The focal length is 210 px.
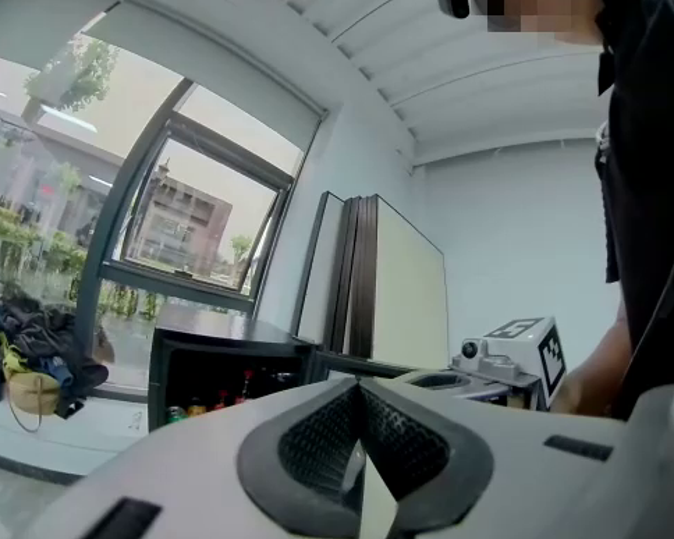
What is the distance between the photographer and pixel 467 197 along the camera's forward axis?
1.545 meters

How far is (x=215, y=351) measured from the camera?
0.379 metres

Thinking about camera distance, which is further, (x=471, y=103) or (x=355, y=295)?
(x=471, y=103)

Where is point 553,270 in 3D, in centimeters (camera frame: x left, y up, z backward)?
(-138.5, 1.1, -95.7)

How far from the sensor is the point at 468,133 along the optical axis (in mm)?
1501

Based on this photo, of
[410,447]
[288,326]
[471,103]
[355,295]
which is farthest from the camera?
[471,103]

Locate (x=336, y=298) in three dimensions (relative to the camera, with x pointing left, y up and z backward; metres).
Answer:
(0.004, -0.146, -1.042)

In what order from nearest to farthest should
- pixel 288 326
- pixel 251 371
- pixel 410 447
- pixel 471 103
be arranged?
pixel 410 447, pixel 251 371, pixel 288 326, pixel 471 103

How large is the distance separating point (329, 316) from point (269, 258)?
0.562 metres

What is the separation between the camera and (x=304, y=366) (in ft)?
1.680

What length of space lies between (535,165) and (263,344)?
6.969ft

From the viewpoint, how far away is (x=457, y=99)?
125.3 cm

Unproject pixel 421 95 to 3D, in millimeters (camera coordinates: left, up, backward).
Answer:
(-641, 1417, -1347)

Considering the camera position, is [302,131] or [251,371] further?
[302,131]

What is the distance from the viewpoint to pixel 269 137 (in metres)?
1.309

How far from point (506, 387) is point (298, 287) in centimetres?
106.1

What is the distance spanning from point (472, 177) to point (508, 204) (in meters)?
0.425

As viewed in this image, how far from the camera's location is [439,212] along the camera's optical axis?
1701 mm

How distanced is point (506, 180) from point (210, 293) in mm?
2243

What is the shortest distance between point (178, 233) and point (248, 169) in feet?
1.844

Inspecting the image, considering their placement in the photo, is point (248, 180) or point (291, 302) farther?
point (248, 180)

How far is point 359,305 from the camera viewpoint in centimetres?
90.3

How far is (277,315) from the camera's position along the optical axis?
107.0 centimetres
